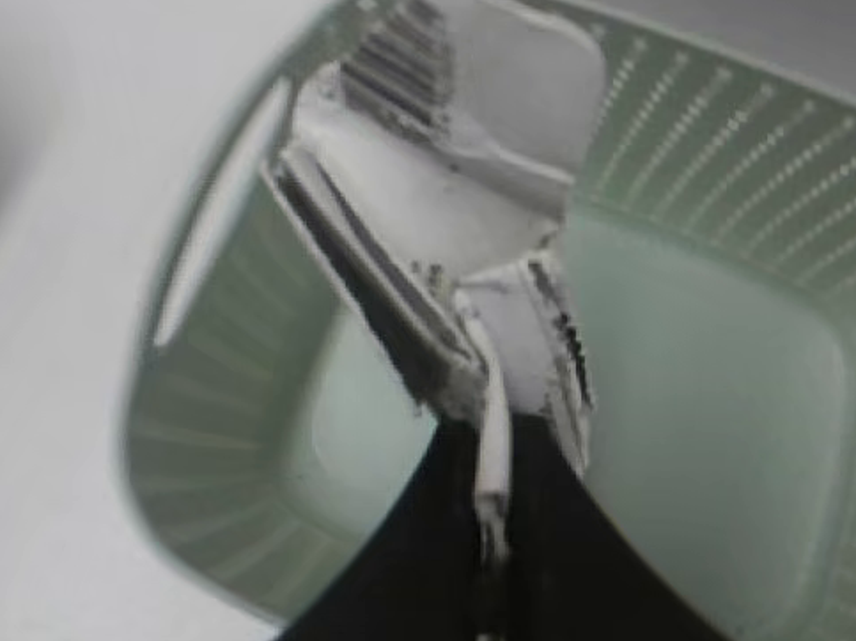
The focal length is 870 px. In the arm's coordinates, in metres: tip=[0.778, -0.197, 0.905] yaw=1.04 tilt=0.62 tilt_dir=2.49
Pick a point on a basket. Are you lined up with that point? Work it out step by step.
Basket: pixel (821, 298)
Spot straight below the gripper: (452, 486)
Error right in the picture: about 0.105 m
Error up in the picture: about 0.051 m
Picture right, in the arm's axes = (cos(yaw), sin(yaw)) = (cos(1.04), sin(1.04)) = (0.506, 0.862)
Picture up, in the arm's axes = (-sin(yaw), cos(yaw)) = (-0.862, 0.506)
Move = error right * picture right + error up * picture up = 0.105 * (0.506, 0.862) + 0.051 * (-0.862, 0.506) = (0.009, 0.116) m
Target = tip + move = (0.778, -0.197) + (0.009, 0.116) = (0.787, -0.081) m
Distance to move = sqrt(0.009^2 + 0.116^2) = 0.116 m
Lined up (within 0.02 m)? 0.116 >= 0.02, so no
